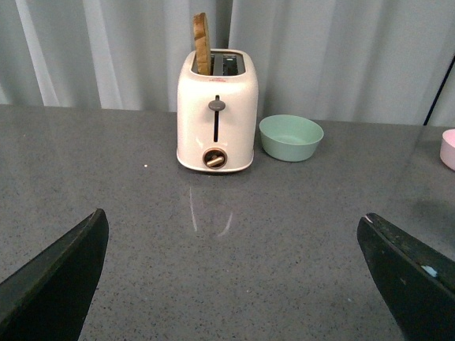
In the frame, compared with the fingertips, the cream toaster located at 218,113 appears higher.
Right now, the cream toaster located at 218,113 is 14.7 in from the gripper tips.
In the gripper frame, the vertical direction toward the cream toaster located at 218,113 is down.
